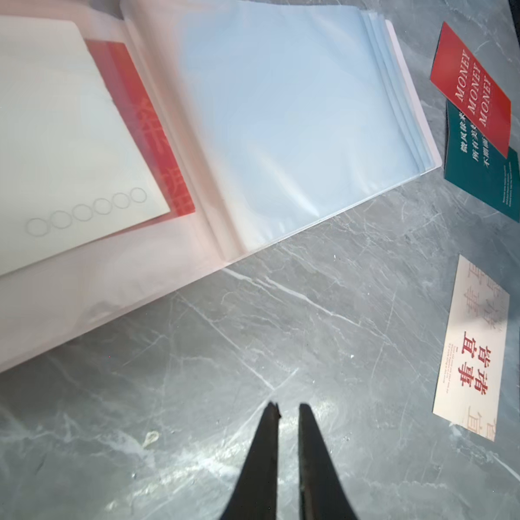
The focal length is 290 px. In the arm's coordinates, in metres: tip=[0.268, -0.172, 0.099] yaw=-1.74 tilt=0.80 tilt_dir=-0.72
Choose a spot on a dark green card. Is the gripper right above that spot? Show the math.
Dark green card: at (479, 170)
Going straight down, the gripper lands at: (220, 375)
Gap right in the picture ≈ 0.281 m
Gap up in the picture ≈ 0.178 m
Picture right, in the arm's axes = (cos(yaw), sin(yaw)) = (cos(-1.74), sin(-1.74)) = (-0.168, -0.986)
Picture up, in the arm's axes = (-sin(yaw), cos(yaw)) = (0.986, -0.168)
Move = gap right · picture right + gap up · picture up = 0.281 · (-0.168, -0.986) + 0.178 · (0.986, -0.168) = (0.128, -0.307) m
Goal = tip + move = (0.268, -0.172) + (0.128, -0.307) = (0.396, -0.479) m
Distance to move = √(0.128² + (-0.307)²) = 0.333 m
Lined up (within 0.02 m)? 0.333 ≥ 0.02, so no
